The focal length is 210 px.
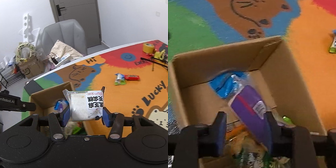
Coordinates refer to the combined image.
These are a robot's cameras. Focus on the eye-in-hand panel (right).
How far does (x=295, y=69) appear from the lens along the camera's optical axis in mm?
276

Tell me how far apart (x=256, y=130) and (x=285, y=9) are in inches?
11.49

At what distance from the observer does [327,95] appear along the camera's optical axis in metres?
0.40

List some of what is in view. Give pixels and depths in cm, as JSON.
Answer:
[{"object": "purple snack pack", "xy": [252, 112], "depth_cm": 27.3}, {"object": "cardboard box", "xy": [293, 72], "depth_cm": 28.1}, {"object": "blue packet", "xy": [225, 85], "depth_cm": 30.9}]

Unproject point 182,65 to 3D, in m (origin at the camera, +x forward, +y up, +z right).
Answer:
(0.246, 0.022, -0.083)

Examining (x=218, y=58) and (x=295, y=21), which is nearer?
(x=218, y=58)

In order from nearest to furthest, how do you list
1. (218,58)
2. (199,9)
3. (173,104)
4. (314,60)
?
1. (173,104)
2. (218,58)
3. (199,9)
4. (314,60)

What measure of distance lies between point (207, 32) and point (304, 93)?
207mm

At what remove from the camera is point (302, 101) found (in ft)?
0.92

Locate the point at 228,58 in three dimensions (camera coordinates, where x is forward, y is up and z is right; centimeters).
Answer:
(28.0, 3.4, -3.1)

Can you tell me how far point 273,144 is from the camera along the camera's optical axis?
106mm

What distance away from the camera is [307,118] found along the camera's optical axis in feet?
0.91

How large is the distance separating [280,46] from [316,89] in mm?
145

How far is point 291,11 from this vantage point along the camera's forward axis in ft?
1.48

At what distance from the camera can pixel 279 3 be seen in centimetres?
44.6

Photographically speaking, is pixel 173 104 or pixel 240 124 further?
pixel 240 124

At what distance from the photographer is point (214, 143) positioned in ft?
0.34

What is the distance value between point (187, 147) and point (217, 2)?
14.65 inches
